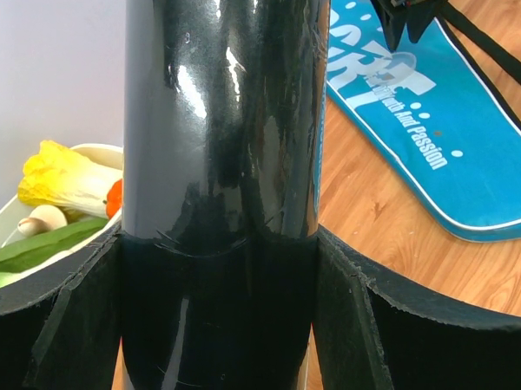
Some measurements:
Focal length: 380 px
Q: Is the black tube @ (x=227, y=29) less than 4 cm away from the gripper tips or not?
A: nope
